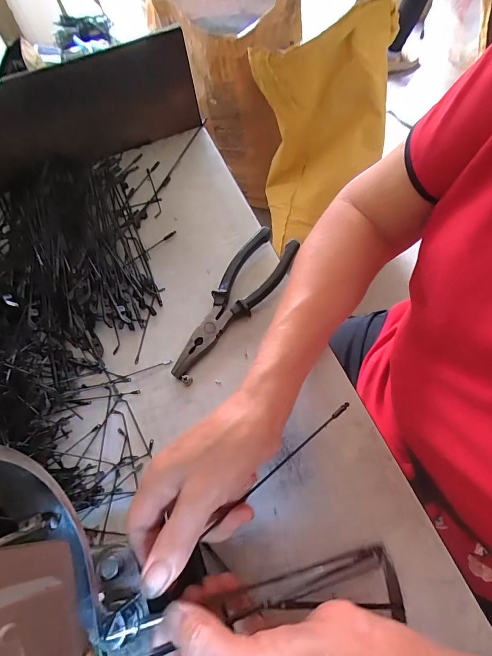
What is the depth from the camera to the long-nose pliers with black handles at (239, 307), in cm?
35.3
